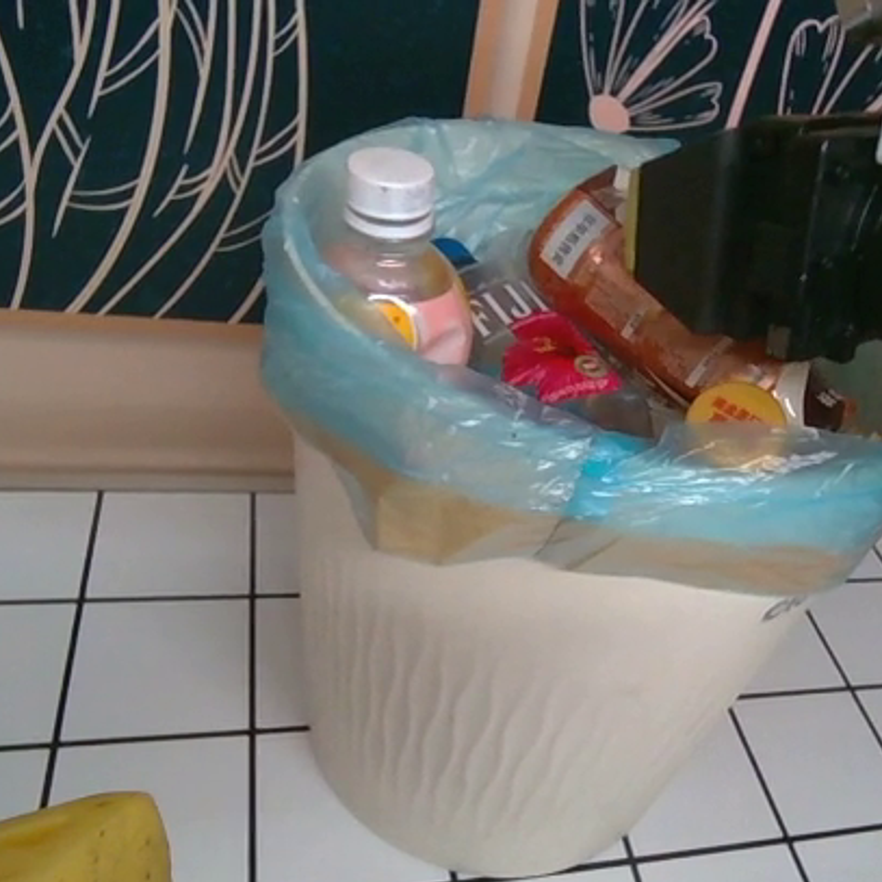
Do you know how far the fingertips are from the light blue translucent bag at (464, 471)? [centimetres]
Answer: 14.7 cm.
